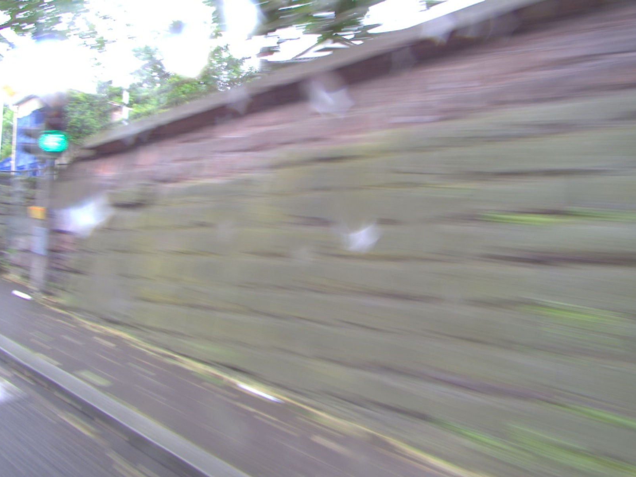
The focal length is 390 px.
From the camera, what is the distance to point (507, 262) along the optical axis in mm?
2789

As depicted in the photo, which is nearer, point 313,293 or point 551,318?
point 551,318

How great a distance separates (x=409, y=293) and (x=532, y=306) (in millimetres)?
839

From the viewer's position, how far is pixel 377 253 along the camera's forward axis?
327 centimetres

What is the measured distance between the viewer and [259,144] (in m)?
4.30

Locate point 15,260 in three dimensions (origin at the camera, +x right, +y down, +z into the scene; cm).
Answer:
(-588, 41, 760)

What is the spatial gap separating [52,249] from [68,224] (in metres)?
0.64

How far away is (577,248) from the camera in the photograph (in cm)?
252

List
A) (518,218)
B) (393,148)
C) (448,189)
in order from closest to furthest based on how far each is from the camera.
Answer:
(518,218) → (448,189) → (393,148)

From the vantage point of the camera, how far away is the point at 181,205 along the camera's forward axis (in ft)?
15.8

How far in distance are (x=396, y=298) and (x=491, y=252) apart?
776 mm

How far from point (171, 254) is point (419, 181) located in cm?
300

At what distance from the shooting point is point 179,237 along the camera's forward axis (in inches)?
183

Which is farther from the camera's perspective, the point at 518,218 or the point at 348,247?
the point at 348,247

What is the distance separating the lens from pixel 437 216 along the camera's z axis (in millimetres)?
3104

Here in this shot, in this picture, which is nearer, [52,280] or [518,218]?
[518,218]

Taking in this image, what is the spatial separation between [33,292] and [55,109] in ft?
9.65

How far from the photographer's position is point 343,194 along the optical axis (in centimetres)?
364

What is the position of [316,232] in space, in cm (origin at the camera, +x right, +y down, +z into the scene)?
(-1, -5, 367)

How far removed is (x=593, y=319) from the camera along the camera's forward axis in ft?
7.96

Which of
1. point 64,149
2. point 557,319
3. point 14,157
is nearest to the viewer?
point 557,319

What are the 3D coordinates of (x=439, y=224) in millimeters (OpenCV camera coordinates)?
(958, -107, 3097)

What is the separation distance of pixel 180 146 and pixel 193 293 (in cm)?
196
